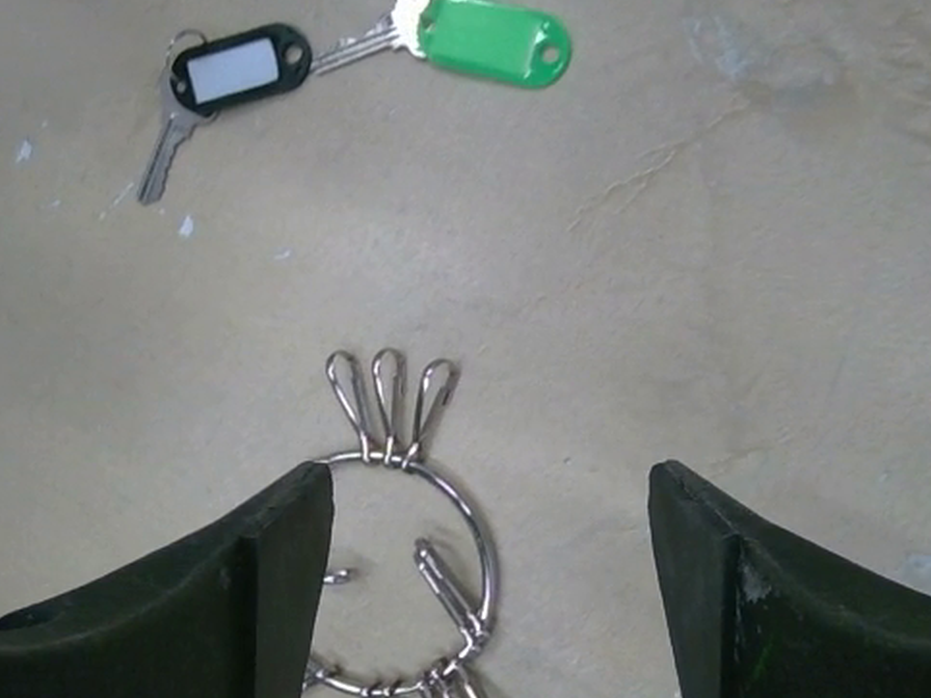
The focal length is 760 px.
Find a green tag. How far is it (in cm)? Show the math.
Pixel: (475, 37)
Edge pixels: (421, 24), (570, 57)
Size in pixels = √((570 - 421)² + (57 - 24)²) = 153 px
Physical size ≈ 4.8 cm
Depth = focal length · physical size / size in pixels = 760 · 4.8 / 153 = 23.8 cm
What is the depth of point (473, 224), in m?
0.241
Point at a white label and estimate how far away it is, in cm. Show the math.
Pixel: (239, 68)
Edge pixels: (191, 83), (276, 58)
Size in pixels = √((276 - 191)² + (83 - 58)²) = 89 px
Physical size ≈ 3.1 cm
Depth = focal length · physical size / size in pixels = 760 · 3.1 / 89 = 26.5 cm
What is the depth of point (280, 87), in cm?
24.8
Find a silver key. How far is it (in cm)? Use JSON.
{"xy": [180, 120], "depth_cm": 25.7}
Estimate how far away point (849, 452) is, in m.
0.222
